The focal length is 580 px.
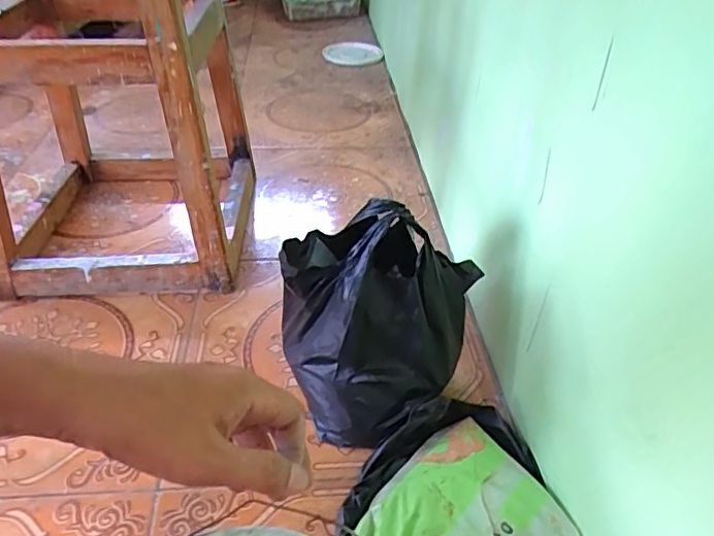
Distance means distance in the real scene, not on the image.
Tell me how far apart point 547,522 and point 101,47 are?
2.330 ft

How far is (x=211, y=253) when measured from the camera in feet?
2.706

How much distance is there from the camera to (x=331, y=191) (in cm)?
112.4

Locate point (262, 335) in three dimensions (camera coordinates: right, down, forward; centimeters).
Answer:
(-13.3, 9.5, 82.3)

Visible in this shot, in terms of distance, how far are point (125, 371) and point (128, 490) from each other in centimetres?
39.9

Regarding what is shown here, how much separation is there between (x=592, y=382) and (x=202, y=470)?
1.241 feet

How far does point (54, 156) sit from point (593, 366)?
1.106 metres

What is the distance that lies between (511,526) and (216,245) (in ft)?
1.708

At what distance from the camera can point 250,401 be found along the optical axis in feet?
1.037

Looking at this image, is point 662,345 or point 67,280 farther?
point 67,280

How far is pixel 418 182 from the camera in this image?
3.772 ft

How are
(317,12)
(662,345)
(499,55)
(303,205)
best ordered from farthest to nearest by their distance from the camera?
(317,12)
(303,205)
(499,55)
(662,345)

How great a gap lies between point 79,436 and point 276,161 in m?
0.974

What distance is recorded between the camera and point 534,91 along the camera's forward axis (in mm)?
685

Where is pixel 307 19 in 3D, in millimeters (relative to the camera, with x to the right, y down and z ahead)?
(-157, -797, 1866)

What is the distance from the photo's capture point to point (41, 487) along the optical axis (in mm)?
618

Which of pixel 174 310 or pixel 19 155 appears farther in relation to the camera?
pixel 19 155

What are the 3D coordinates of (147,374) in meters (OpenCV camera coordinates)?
(-0.104, 0.053, 0.289)

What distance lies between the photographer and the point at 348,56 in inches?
65.71

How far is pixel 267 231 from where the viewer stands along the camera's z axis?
110.4 centimetres

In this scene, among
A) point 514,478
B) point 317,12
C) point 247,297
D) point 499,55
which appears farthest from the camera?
point 317,12

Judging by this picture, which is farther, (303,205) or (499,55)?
(303,205)

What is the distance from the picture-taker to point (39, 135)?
128.1 cm
